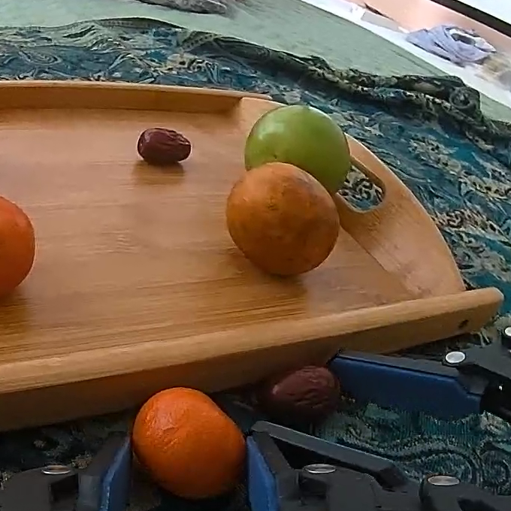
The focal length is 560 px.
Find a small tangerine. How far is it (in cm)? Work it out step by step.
Location: (190, 444)
Edge pixels: (145, 402), (231, 488)
Span in pixels = sqrt((231 - 145)^2 + (488 - 402)^2) = 122 px
Physical span ≈ 3.3 cm
Distance = focal length * physical span / span in pixels = 560 * 3.3 / 122 = 15.1 cm
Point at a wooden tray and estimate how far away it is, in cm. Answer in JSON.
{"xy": [85, 286], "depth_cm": 21.7}
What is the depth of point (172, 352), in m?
0.172
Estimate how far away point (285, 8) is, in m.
1.027
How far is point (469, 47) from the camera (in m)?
1.031
